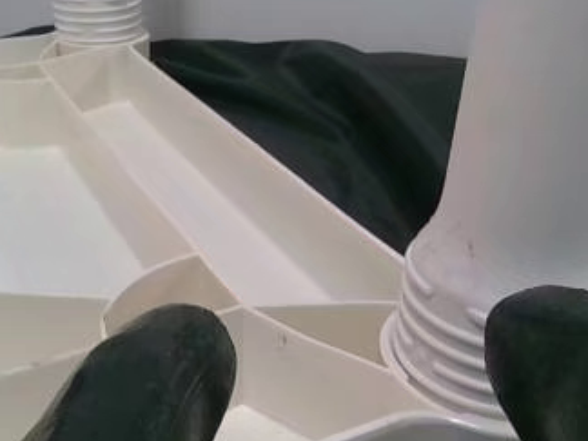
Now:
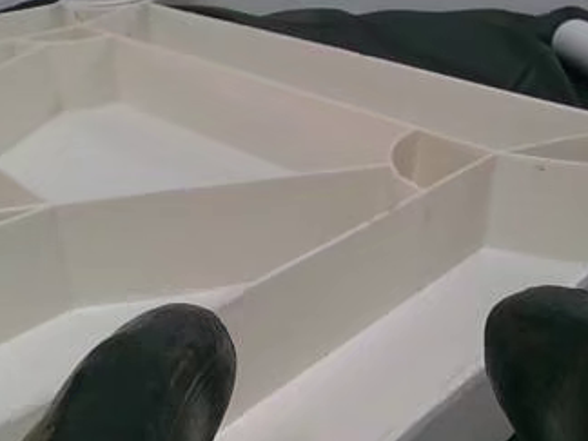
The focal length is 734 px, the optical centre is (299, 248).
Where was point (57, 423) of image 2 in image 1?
on the gripper
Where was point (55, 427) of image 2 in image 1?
on the gripper
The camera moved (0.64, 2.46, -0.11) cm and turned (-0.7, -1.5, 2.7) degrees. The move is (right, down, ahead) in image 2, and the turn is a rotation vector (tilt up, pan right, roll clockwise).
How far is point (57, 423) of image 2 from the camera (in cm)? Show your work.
Match in image 1: it moves with the camera, so can't triangulate
Depth ≈ 6.7 cm
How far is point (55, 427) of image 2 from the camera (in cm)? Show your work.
Match in image 1: it moves with the camera, so can't triangulate
Depth ≈ 6.7 cm
